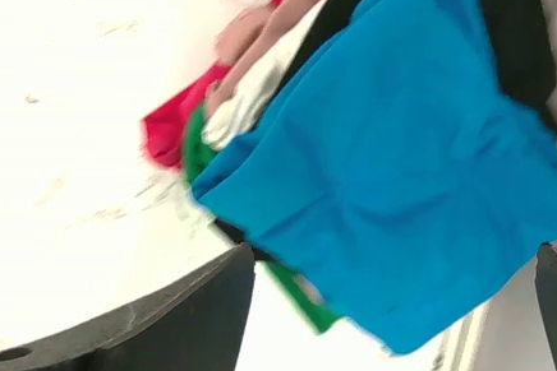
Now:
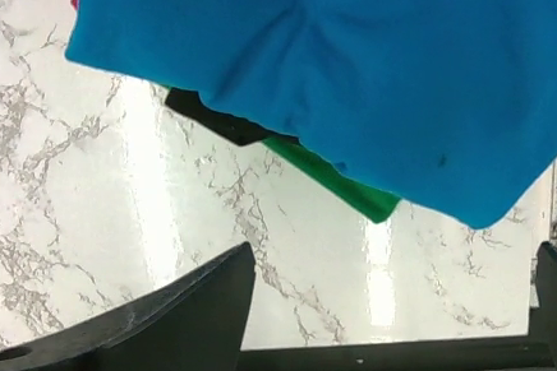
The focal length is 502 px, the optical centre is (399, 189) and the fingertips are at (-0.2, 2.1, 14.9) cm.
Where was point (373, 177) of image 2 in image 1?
[346, 308]
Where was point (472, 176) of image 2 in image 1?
[406, 320]
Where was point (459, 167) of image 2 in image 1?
[400, 314]
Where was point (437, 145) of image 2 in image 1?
[390, 298]
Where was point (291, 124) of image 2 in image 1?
[305, 264]
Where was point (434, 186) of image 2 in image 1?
[382, 322]
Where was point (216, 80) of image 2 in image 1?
[270, 227]
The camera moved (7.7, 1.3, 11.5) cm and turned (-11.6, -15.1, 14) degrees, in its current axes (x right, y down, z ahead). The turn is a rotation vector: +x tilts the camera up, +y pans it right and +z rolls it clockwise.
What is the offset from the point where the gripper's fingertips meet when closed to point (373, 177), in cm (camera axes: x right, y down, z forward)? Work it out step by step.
In image 1: (346, 308)
Lens distortion: small
With the camera's turn undone = (346, 308) rotated by (11.6, 15.1, -14) degrees = (496, 198)
Shift in x = 496 - 373 = 123 px
Pixels from centre = 496 - 399 = 97 px
Depth = (focal length * move right - pixels from centre * move ahead) / shift = (502 * 7.7 - 97 * 11.5) / 123 = (3865.4 - 1115.5) / 123 = 2749.9 / 123 = 22.4 cm
Right of the camera = (x - centre x) * depth / focal length = (373 - 399) * 22.4 / 502 = -1.2 cm
Down from the camera = (y - centre y) * depth / focal length = (177 - 189) * 22.4 / 502 = -0.5 cm
From the fingertips = (right, down, depth) - fingertips = (-1.2, -0.5, 22.4) - (-0.2, 2.1, 14.9) = (-1.0, -2.6, 7.5) cm
Between the fingers? no
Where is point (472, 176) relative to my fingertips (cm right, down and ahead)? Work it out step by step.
In image 1: (406, 320)
Lens distortion: small
With the camera's turn undone = (406, 320) rotated by (11.6, 15.1, -14) degrees = (559, 197)
Shift in x = 559 - 472 = 87 px
Pixels from centre = 559 - 399 = 160 px
Depth = (focal length * move right - pixels from centre * move ahead) / shift = (502 * 7.7 - 160 * 11.5) / 87 = (3865.4 - 1840) / 87 = 2025.4 / 87 = 23.3 cm
Right of the camera = (x - centre x) * depth / focal length = (472 - 399) * 23.3 / 502 = 3.4 cm
Down from the camera = (y - centre y) * depth / focal length = (176 - 189) * 23.3 / 502 = -0.6 cm
From the fingertips = (right, down, depth) - fingertips = (3.4, -0.6, 23.3) - (-0.2, 2.1, 14.9) = (3.6, -2.7, 8.4) cm
Between the fingers? no
